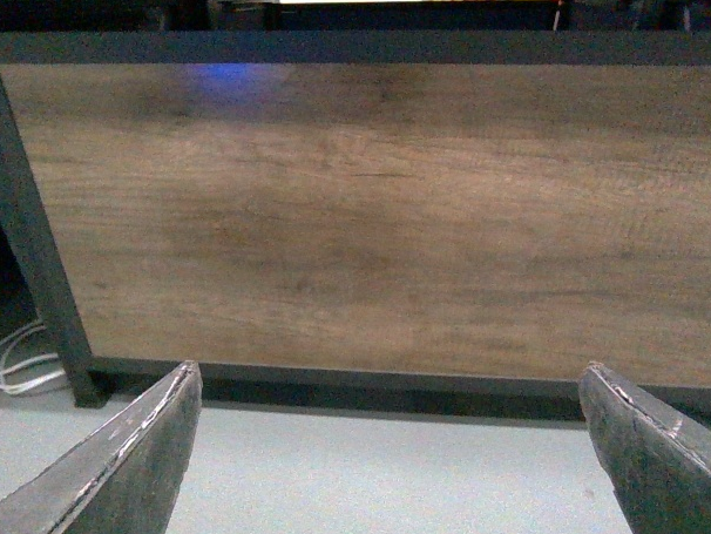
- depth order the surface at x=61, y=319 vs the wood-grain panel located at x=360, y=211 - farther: The surface at x=61, y=319.
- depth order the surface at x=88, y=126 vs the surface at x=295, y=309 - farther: The surface at x=295, y=309.
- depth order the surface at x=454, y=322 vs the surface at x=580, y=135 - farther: The surface at x=454, y=322.
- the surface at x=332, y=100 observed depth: 48.4 cm.
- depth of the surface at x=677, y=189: 50.9 cm.
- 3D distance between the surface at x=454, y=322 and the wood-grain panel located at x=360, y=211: 19.8 cm.
